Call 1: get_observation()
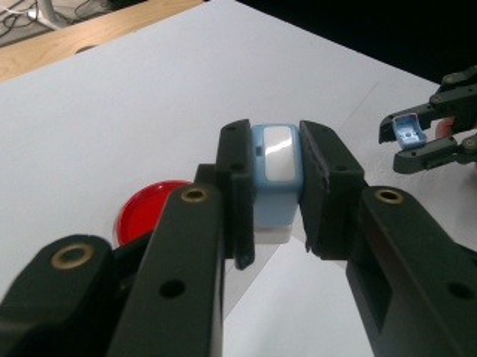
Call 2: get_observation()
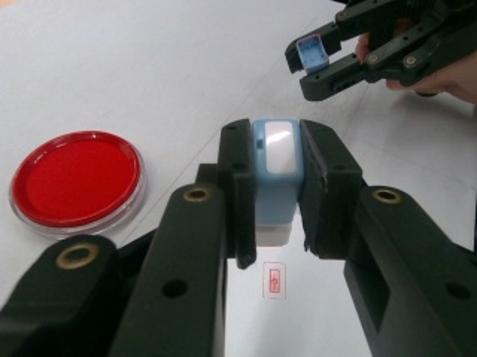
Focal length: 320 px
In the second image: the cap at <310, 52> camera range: 22 centimetres
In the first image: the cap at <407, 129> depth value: 23 centimetres
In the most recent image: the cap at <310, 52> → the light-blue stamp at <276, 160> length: 15 centimetres
